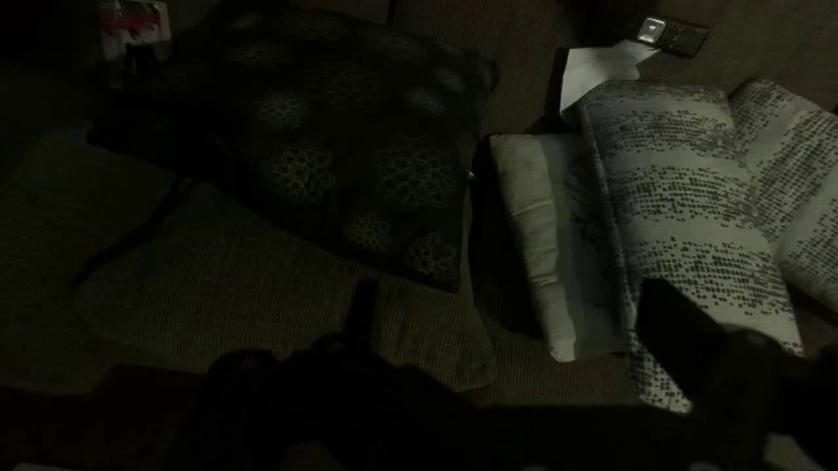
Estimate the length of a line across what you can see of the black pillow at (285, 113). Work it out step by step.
Physical size ≈ 37.3 cm
Edges: (158, 71), (466, 173)
Size in the image = √((466 − 158)² + (173 − 71)²) = 324 px
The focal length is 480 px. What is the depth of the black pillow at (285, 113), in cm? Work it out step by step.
Depth = focal length × physical size / size in the image = 480 × 37.3 / 324 = 55.3 cm
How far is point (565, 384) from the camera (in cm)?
72.1
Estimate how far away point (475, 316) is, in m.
0.706
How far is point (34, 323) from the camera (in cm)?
60.9
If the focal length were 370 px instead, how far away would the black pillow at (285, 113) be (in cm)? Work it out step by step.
Depth = focal length × physical size / size in the image = 370 × 37.3 / 324 = 42.6 cm
